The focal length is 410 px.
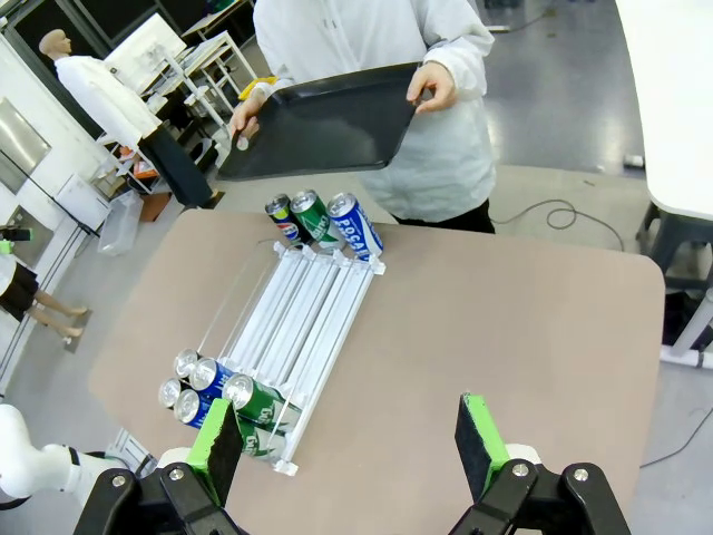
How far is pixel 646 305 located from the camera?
448mm

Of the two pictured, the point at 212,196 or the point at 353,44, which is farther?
the point at 212,196

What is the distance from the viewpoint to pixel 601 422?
1.367 ft

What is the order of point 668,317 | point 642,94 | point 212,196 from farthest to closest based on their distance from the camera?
1. point 212,196
2. point 668,317
3. point 642,94

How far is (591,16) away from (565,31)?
369 mm

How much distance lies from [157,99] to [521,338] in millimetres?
2930

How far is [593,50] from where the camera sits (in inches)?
77.38

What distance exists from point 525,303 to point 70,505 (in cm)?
257.4

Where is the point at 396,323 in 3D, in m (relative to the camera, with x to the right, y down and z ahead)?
(0.076, 0.073, 0.672)

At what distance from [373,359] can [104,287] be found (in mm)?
2839

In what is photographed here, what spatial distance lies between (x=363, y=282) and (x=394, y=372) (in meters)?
0.190

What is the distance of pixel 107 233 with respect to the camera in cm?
298.1

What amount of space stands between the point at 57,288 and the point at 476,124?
429.2cm

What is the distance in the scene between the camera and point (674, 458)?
863 millimetres

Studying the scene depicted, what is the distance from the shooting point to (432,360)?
60.1 cm

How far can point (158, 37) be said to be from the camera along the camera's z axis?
92.70 inches

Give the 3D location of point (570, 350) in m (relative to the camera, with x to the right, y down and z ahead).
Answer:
(0.297, 0.095, 0.487)

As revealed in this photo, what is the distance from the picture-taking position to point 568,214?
1539mm

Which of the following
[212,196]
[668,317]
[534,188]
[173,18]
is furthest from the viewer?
[173,18]

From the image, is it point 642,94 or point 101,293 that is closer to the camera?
point 642,94

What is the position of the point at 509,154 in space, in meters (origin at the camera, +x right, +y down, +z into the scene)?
(0.806, -0.637, 1.888)

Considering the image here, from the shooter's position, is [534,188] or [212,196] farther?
[212,196]

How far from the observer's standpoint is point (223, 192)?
2.727 meters
